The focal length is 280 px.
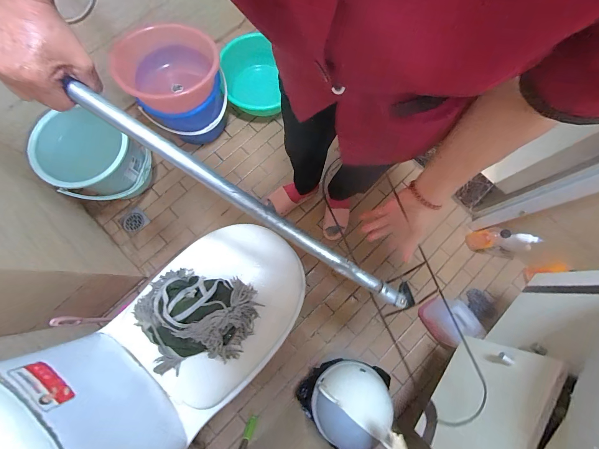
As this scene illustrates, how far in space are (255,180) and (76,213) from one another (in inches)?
26.30

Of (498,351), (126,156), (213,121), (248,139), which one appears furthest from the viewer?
(248,139)

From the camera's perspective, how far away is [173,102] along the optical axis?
1036mm

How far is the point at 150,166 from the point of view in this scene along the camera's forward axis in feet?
3.60

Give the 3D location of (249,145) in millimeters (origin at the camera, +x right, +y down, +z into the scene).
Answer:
(-222, -349, 1225)

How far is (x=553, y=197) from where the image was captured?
0.81 m

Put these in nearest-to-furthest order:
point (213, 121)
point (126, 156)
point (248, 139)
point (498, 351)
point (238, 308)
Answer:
point (238, 308) → point (498, 351) → point (126, 156) → point (213, 121) → point (248, 139)

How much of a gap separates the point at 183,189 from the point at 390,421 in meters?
1.08

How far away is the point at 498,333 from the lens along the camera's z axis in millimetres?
710

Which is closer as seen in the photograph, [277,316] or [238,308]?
[238,308]

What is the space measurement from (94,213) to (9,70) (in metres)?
0.96

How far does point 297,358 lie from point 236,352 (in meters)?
0.48

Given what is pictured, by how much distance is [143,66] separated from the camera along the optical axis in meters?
0.96

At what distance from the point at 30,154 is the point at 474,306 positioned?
161.7 centimetres

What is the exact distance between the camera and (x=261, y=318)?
0.65 m

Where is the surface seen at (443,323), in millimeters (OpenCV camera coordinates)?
(475, 327, 916)

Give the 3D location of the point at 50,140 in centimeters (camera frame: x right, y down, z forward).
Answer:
(-81.9, -27.8, 91.0)

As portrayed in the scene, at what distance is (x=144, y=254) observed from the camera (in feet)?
3.55

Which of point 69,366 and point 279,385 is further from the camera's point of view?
point 279,385

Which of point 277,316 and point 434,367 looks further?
point 434,367

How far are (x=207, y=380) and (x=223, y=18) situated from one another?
1.45 m

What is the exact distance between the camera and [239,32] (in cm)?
131.2

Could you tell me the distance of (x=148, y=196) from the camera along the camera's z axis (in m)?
1.17
